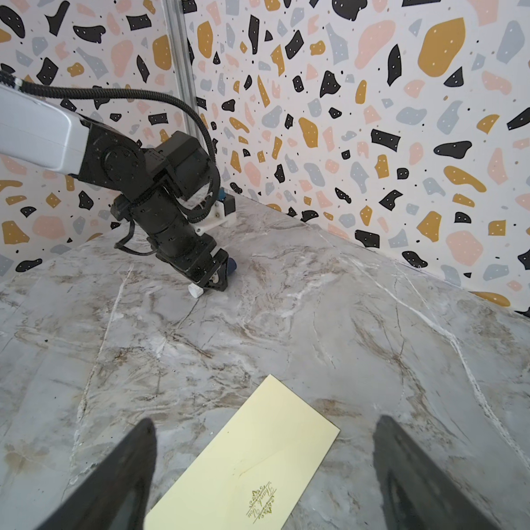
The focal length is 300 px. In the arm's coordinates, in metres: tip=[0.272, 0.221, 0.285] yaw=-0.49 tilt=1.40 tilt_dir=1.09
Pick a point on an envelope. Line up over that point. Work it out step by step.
Envelope: pixel (252, 473)
Spot straight below the gripper: below the image
Offset right in the image ≈ -0.020 m
Offset up in the image ≈ 0.087 m
Image right, in the arm's axes = (cos(yaw), sin(yaw)) = (cos(-0.49), sin(-0.49)) = (0.882, -0.471)
Image up, in the arm's axes = (-sin(yaw), cos(yaw)) = (0.471, 0.882)
Move = offset right × image right + offset up × image up = -0.020 × (0.882, -0.471) + 0.087 × (0.471, 0.882) = (0.023, 0.086) m
New position = tip + move = (0.272, 0.221) + (0.023, 0.086) = (0.295, 0.307) m
Distance to move = √(0.023² + 0.086²) = 0.089 m
Lined up before moving (within 0.02 m)? 0.089 ≥ 0.02, so no
